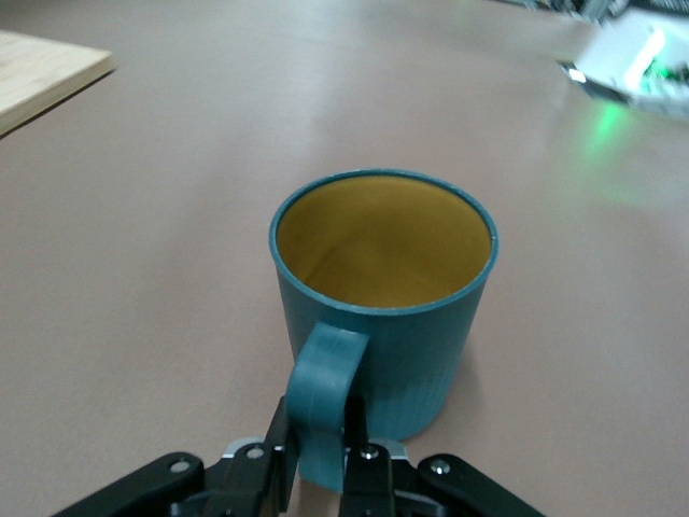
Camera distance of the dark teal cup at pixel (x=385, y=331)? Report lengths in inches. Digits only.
4.9

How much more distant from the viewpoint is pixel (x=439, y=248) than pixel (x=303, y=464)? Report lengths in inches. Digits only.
1.3

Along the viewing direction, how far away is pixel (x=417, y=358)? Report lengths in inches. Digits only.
5.3

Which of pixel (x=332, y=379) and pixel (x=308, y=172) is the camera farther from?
pixel (x=308, y=172)

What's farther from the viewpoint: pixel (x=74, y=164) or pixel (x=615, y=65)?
pixel (x=615, y=65)

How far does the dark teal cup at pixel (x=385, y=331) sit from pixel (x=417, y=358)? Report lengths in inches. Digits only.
0.8

